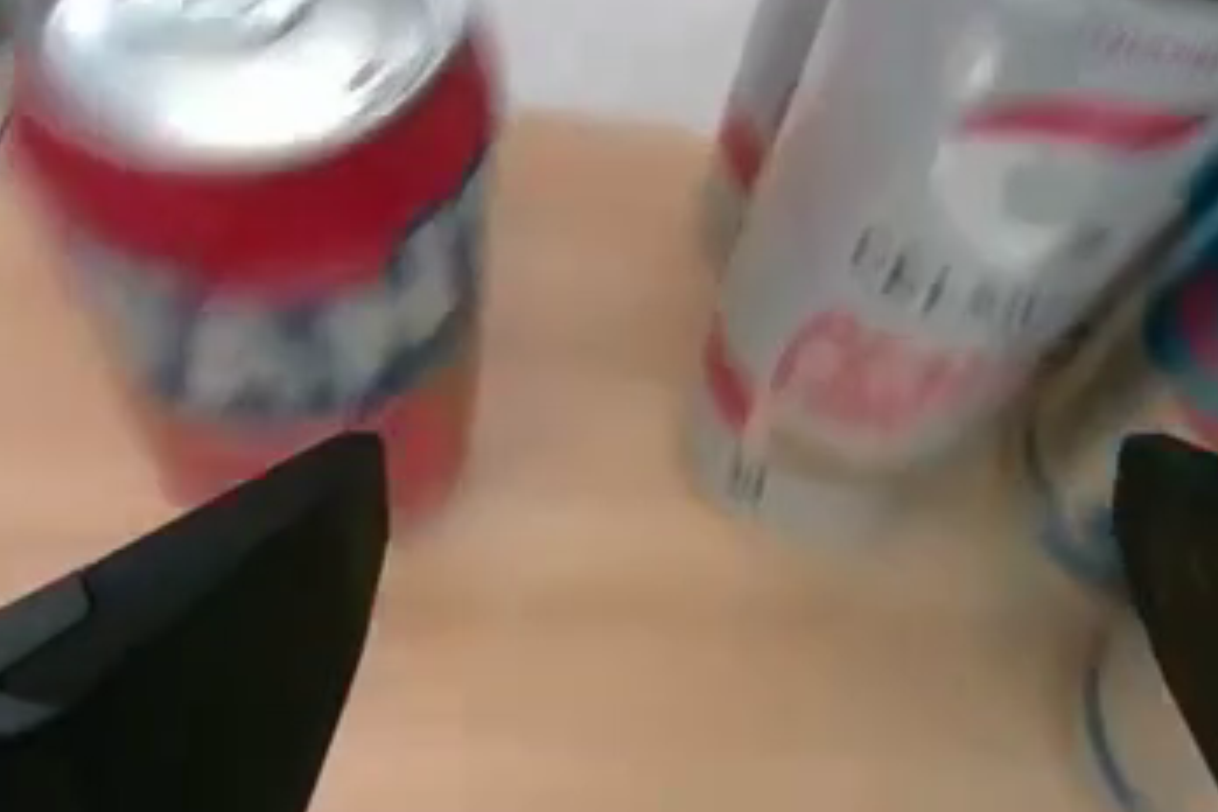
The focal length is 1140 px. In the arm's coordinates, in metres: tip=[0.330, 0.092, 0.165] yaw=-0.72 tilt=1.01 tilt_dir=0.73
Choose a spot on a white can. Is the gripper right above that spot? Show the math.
White can: at (981, 239)
Going straight down, the gripper lands at: (574, 785)
Error right in the picture ≈ 0.042 m
Error up in the picture ≈ 0.050 m
Picture right, in the arm's axes = (cos(yaw), sin(yaw)) = (cos(-0.72), sin(-0.72)) = (0.752, -0.659)
Picture up, in the arm's axes = (-sin(yaw), cos(yaw)) = (0.659, 0.752)
Move = error right · picture right + error up · picture up = 0.042 · (0.752, -0.659) + 0.050 · (0.659, 0.752) = (0.065, 0.010) m
Goal = tip + move = (0.330, 0.092) + (0.065, 0.010) = (0.395, 0.102) m
Distance to move = √(0.065² + 0.010²) = 0.066 m
Lined up (within 0.02 m)? 0.066 ≥ 0.02, so no
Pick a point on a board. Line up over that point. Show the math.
Board: at (558, 621)
Going straight down, the gripper lands at: (574, 785)
Error right in the picture ≈ -0.004 m
Error up in the picture ≈ 0.031 m
Picture right, in the arm's axes = (cos(yaw), sin(yaw)) = (cos(-0.72), sin(-0.72)) = (0.752, -0.659)
Picture up, in the arm's axes = (-sin(yaw), cos(yaw)) = (0.659, 0.752)
Move = error right · picture right + error up · picture up = -0.004 · (0.752, -0.659) + 0.031 · (0.659, 0.752) = (0.017, 0.026) m
Goal = tip + move = (0.330, 0.092) + (0.017, 0.026) = (0.347, 0.118) m
Distance to move = √(0.017² + 0.026²) = 0.031 m
Lined up before the move (within 0.02 m)? 0.031 ≥ 0.02, so no
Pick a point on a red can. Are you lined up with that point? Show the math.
Red can: at (243, 131)
Going straight down, the gripper lands at: (574, 785)
Error right in the picture ≈ -0.056 m
Error up in the picture ≈ 0.043 m
Picture right, in the arm's axes = (cos(yaw), sin(yaw)) = (cos(-0.72), sin(-0.72)) = (0.752, -0.659)
Picture up, in the arm's axes = (-sin(yaw), cos(yaw)) = (0.659, 0.752)
Move = error right · picture right + error up · picture up = -0.056 · (0.752, -0.659) + 0.043 · (0.659, 0.752) = (-0.014, 0.069) m
Goal = tip + move = (0.330, 0.092) + (-0.014, 0.069) = (0.316, 0.161) m
Distance to move = √((-0.014)² + 0.069²) = 0.070 m
Lined up (within 0.02 m)? 0.070 ≥ 0.02, so no
